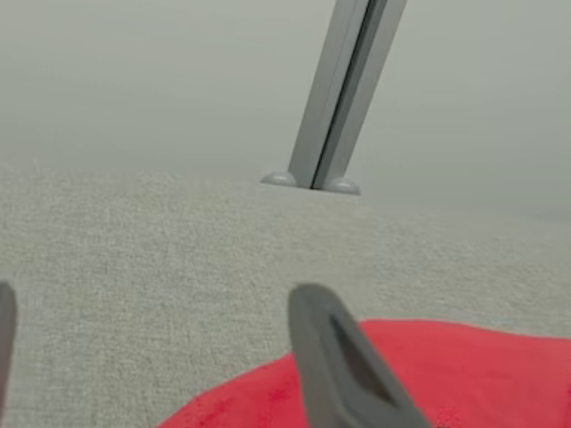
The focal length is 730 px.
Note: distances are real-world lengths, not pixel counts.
Straight-line distance, the spot at (367, 237) to the spot at (111, 348): 183 mm.
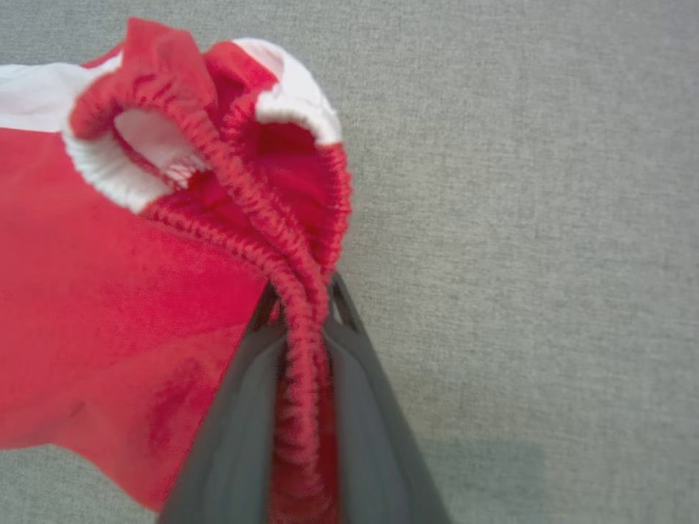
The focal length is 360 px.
Straight-line distance, the spot at (618, 172) to the spot at (653, 455): 108 mm.
